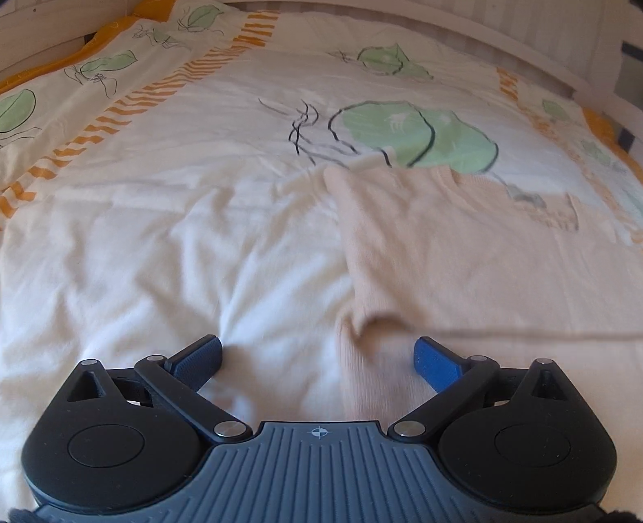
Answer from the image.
Question: If I'm looking through this camera, how far away is the surface at (x=396, y=236)?
A) 18.5 centimeters
B) 32.0 centimeters
Answer: A)

Question: Can you tell how far the surface at (x=217, y=108) is from the camera?
A) 33.7 centimeters
B) 73.4 centimeters
Answer: A)

Question: What depth does the camera see the surface at (x=326, y=257) at?
A) 10.9 centimeters
B) 16.7 centimeters
Answer: B)

Question: Where along the depth axis is the surface at (x=192, y=304), counting from the camera?
A) 13.9 centimeters
B) 8.6 centimeters
C) 22.3 centimeters
Answer: A)

Question: Which has more distance from the camera: the surface at (x=137, y=128) or the surface at (x=401, y=76)?
A) the surface at (x=401, y=76)
B) the surface at (x=137, y=128)
Answer: A)

Question: I'm checking: the surface at (x=473, y=400) further than 2.9 centimeters from the camera?
A) No
B) Yes
Answer: B)

